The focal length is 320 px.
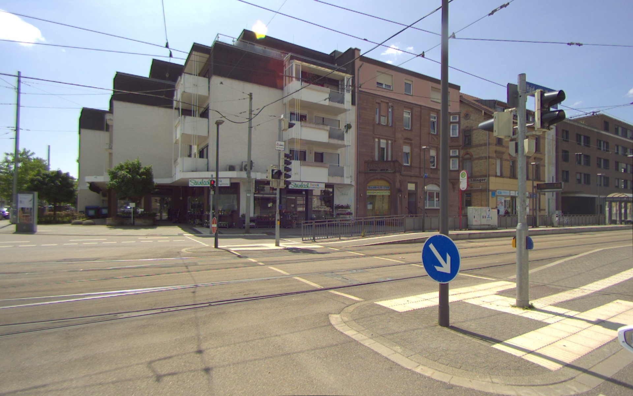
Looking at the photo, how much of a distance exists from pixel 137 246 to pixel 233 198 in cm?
1189

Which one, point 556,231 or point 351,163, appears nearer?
point 556,231

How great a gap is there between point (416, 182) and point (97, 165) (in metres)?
36.6

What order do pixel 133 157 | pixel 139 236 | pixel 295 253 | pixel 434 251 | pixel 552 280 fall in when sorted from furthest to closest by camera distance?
pixel 133 157 > pixel 139 236 > pixel 295 253 > pixel 552 280 > pixel 434 251

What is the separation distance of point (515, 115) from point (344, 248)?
25.0 feet

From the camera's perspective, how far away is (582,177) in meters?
53.0

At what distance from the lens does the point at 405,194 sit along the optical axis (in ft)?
103

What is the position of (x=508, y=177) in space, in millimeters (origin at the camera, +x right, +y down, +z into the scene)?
(23973, -2738, 41072)

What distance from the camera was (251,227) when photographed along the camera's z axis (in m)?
21.3

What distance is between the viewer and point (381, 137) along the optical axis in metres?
30.3

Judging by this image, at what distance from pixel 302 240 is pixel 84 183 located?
3611 cm

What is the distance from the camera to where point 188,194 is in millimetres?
29607

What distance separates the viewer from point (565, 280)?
648 cm

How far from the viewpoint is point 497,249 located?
12012 millimetres

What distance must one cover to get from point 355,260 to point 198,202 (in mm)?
18891

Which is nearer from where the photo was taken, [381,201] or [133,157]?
[133,157]

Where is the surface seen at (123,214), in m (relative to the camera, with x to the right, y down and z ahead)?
(-14.54, 1.01, 24.11)

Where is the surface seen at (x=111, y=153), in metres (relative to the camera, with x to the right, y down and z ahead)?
(-21.43, -4.59, 33.50)

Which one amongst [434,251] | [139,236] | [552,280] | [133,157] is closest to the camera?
[434,251]

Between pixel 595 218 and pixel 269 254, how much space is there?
34.9 m

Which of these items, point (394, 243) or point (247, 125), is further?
point (247, 125)

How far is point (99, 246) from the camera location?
38.3 ft

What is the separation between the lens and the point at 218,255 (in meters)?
9.52
